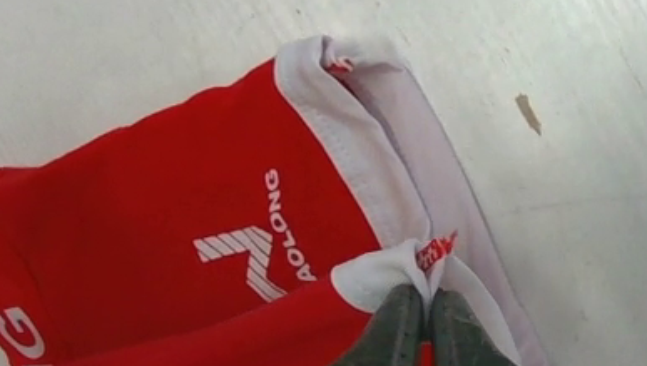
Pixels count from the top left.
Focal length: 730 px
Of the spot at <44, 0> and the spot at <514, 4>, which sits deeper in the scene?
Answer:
The spot at <44, 0>
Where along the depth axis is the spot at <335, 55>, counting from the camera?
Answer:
Approx. 219mm
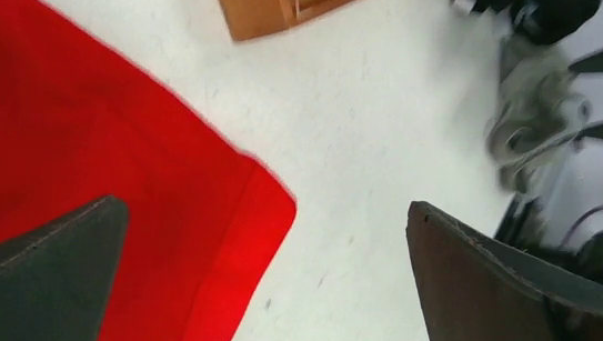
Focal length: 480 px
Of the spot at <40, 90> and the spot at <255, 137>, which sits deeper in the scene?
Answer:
The spot at <255, 137>
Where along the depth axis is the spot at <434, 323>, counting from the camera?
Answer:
Approx. 125mm
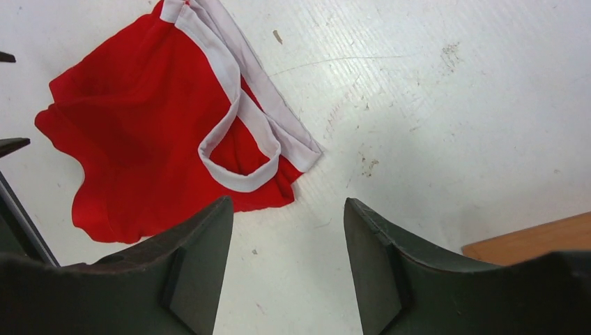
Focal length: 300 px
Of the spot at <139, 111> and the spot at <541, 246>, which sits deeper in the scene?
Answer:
The spot at <139, 111>
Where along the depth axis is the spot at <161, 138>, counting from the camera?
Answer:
Approx. 264mm
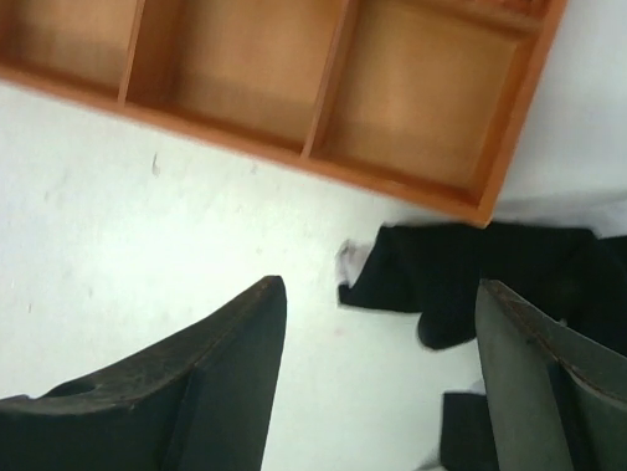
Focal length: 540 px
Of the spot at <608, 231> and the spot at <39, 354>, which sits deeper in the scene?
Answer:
The spot at <39, 354>
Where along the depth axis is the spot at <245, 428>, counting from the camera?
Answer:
Approx. 110mm
